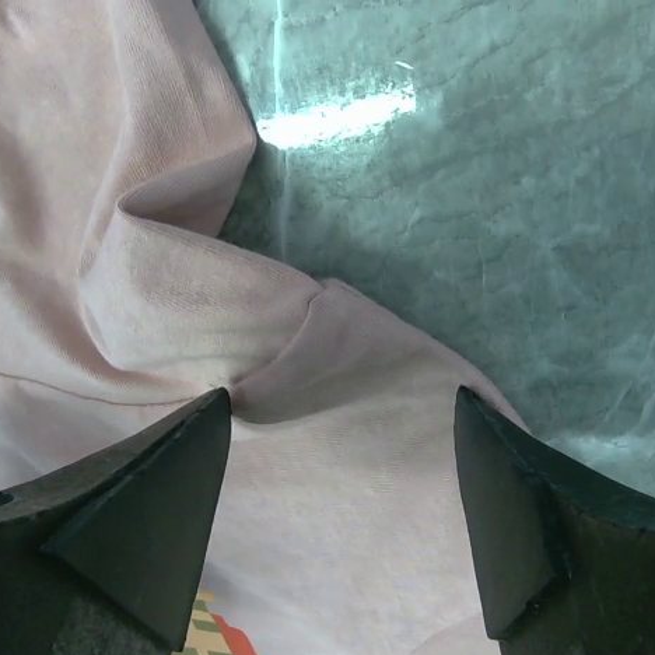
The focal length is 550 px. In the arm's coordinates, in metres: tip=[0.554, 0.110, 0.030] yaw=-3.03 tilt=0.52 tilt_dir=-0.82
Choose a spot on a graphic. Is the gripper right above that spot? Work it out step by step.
Graphic: pixel (216, 647)
Going straight down, the gripper lands at: (346, 391)
Gap right in the picture ~ -0.068 m
Gap up in the picture ~ -0.156 m
Picture right, in the arm's axes = (cos(yaw), sin(yaw)) = (cos(-3.03), sin(-3.03)) = (-0.994, -0.111)
Picture up, in the arm's axes = (-sin(yaw), cos(yaw)) = (0.111, -0.994)
Move = gap right * picture right + gap up * picture up = -0.068 * (-0.994, -0.111) + (-0.156) * (0.111, -0.994) = (0.050, 0.163) m
Target = tip + move = (0.554, 0.110) + (0.050, 0.163) = (0.604, 0.273) m
Distance to move = sqrt(0.050**2 + 0.163**2) = 0.170 m
Lined up (within 0.02 m)? 0.170 >= 0.02, so no
